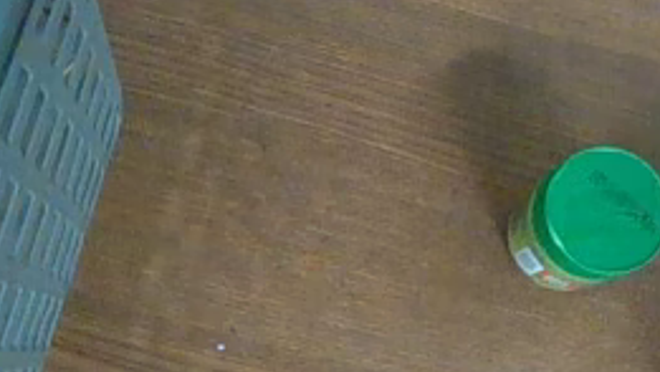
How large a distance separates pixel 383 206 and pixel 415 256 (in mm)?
37

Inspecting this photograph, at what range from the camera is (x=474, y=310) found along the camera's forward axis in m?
0.49

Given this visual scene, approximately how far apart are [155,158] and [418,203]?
0.16m

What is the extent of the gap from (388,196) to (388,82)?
0.07 m

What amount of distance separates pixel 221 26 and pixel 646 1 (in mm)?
276

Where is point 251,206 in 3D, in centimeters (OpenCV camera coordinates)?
(-4.7, 1.3, 50.0)

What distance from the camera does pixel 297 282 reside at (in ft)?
1.61

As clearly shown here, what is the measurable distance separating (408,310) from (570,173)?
129 mm

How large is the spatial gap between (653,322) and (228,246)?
262 millimetres

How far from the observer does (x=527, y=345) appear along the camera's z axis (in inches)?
19.09

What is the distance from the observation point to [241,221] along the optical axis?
1.633 feet

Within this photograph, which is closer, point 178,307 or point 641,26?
point 178,307

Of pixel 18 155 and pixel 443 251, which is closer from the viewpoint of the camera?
pixel 18 155

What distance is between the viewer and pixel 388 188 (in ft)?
1.66

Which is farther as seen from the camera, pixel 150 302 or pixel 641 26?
pixel 641 26

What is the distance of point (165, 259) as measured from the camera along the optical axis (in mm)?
491

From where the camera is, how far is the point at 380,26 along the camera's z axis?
530 millimetres

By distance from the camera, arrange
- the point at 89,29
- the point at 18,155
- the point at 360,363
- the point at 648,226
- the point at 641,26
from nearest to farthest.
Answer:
1. the point at 18,155
2. the point at 89,29
3. the point at 648,226
4. the point at 360,363
5. the point at 641,26

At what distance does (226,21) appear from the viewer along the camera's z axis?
0.53 meters

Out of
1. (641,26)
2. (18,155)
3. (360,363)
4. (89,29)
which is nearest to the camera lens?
(18,155)

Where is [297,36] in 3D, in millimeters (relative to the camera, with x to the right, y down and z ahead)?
(-20, -93, 527)

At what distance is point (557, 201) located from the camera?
420 mm

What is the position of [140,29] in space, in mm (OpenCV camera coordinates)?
(-118, -97, 525)
